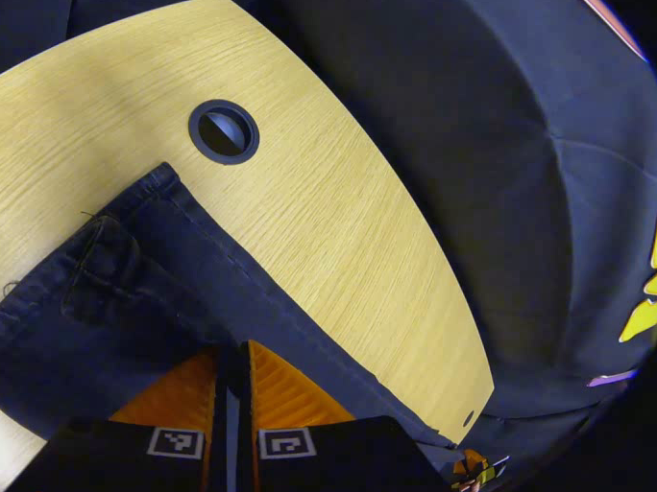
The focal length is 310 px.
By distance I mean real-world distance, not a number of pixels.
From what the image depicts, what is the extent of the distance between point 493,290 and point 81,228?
1.793ft

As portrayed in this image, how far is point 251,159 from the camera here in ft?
0.694

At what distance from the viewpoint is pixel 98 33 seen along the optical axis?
0.127 m

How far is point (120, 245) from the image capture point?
0.133 m

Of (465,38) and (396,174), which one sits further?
(396,174)

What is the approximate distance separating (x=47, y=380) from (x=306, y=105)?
31.5cm

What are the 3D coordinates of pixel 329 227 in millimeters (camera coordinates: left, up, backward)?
(-1, 17, -259)

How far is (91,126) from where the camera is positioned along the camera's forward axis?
0.131 meters

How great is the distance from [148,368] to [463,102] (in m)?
0.345

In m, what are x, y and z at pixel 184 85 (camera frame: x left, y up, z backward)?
(0.098, 0.135, -0.178)

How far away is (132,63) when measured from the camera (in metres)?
0.149

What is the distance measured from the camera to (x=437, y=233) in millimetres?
423

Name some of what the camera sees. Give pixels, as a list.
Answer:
- round cable grommet (224, 131)

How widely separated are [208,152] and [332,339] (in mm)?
187

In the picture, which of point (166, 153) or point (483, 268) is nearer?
point (166, 153)

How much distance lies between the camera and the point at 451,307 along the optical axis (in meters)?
0.427

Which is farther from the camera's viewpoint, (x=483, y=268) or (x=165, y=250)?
(x=483, y=268)

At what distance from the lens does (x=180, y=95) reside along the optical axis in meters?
0.175
